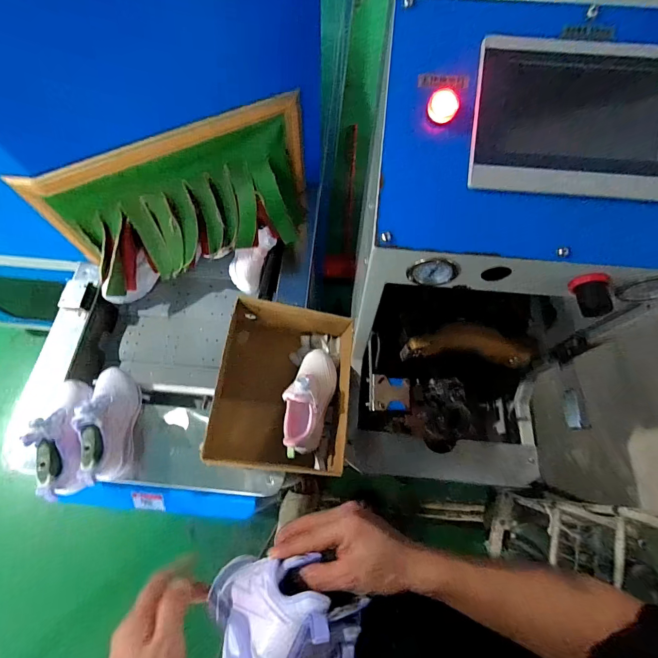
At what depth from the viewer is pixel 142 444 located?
30.28 inches

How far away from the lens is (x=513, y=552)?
1.00 m

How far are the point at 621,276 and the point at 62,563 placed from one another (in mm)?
2238

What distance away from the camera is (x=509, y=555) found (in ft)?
3.29

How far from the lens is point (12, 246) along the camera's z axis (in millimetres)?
1288

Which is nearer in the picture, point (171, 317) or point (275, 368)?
point (275, 368)

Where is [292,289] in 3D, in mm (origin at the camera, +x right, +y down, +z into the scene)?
(-92, -101, 894)

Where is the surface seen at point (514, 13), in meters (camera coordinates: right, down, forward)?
(0.175, -0.297, 0.331)

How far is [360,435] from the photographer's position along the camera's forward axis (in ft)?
2.33

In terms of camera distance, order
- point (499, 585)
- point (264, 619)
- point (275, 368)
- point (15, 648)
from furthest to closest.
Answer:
1. point (15, 648)
2. point (275, 368)
3. point (499, 585)
4. point (264, 619)

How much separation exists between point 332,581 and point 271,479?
38.8 cm

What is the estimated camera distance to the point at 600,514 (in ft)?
2.65

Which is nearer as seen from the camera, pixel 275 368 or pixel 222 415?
pixel 222 415

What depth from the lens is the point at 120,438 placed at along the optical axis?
70.7 centimetres

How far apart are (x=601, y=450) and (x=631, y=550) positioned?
0.39 metres

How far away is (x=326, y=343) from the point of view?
0.82 m

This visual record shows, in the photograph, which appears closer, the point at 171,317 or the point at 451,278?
the point at 451,278

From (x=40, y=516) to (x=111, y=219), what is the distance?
5.329 feet

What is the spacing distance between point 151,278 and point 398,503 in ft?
3.66

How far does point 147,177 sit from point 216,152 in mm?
158

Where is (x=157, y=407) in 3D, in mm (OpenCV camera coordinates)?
(-376, 172, 772)

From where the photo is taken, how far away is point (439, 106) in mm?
341

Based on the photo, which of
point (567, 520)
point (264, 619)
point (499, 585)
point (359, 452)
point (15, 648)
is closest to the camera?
point (264, 619)
